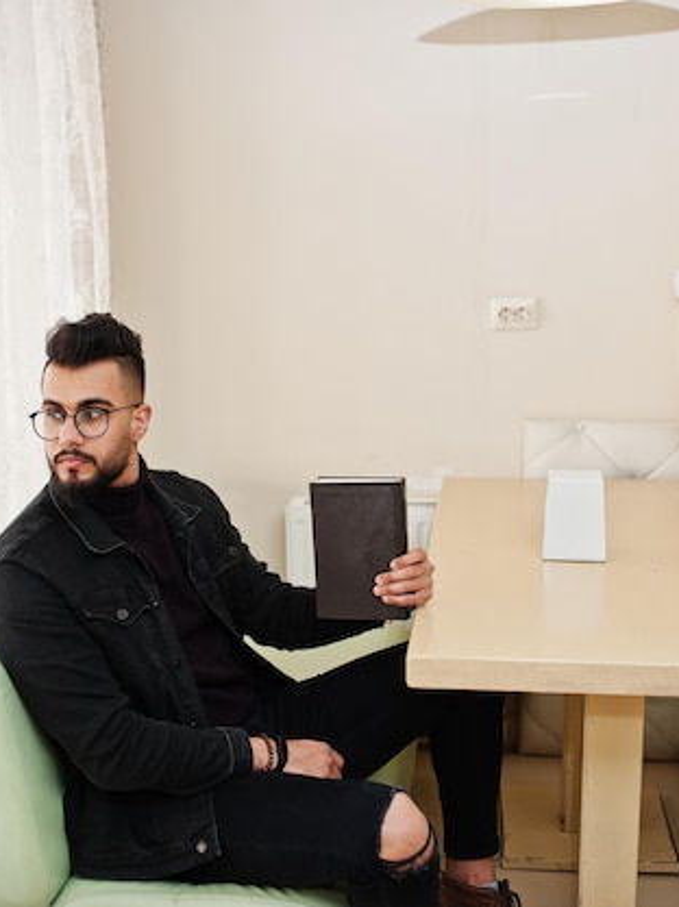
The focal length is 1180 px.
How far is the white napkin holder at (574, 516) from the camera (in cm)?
219.5
